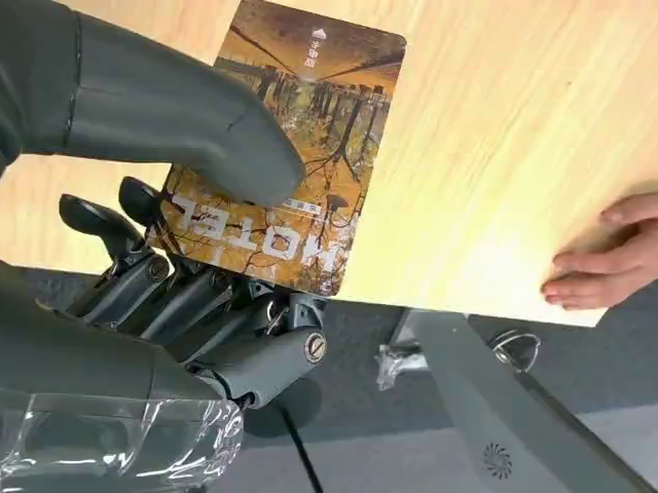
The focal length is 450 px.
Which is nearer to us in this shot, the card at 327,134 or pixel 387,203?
The card at 327,134
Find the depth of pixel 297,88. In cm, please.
Around 13 cm
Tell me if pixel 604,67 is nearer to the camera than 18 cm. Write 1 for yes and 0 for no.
0
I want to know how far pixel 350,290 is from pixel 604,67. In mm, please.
Around 250 mm
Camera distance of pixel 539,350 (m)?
Around 2.06 m
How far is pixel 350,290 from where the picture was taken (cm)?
Around 34 cm
